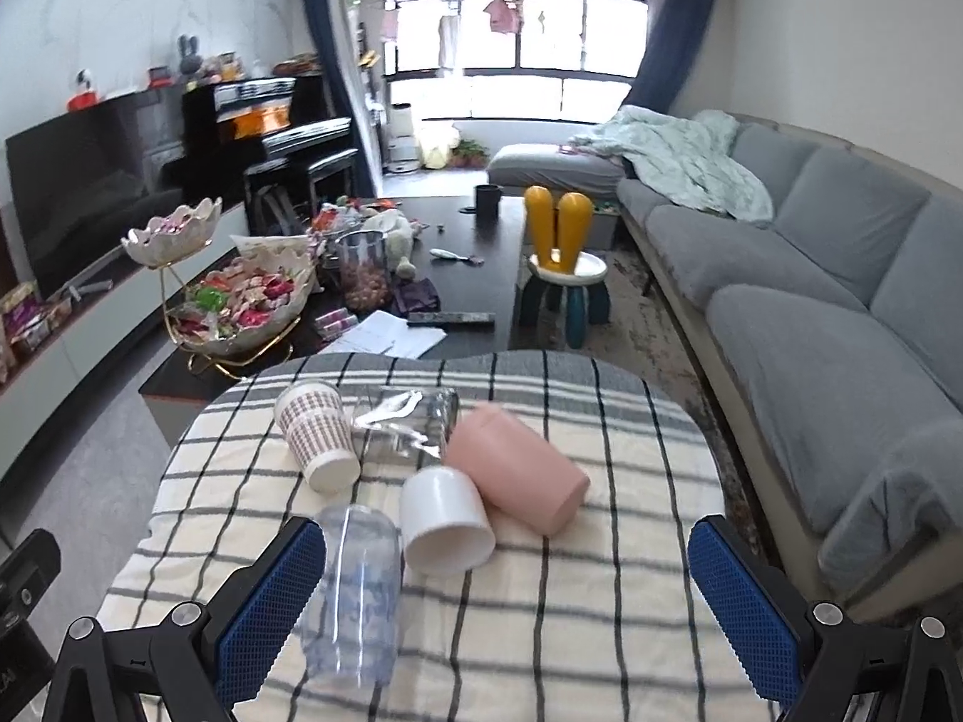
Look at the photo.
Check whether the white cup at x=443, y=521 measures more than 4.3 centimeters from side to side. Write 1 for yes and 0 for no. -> 1
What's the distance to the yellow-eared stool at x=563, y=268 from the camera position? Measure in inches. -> 53.2 inches
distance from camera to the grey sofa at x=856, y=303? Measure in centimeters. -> 102.7 centimeters
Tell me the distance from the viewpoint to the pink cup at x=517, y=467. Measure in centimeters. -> 33.6 centimeters
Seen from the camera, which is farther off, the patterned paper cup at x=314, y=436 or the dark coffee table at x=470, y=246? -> The dark coffee table
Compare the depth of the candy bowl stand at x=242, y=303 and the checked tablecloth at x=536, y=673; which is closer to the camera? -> The checked tablecloth
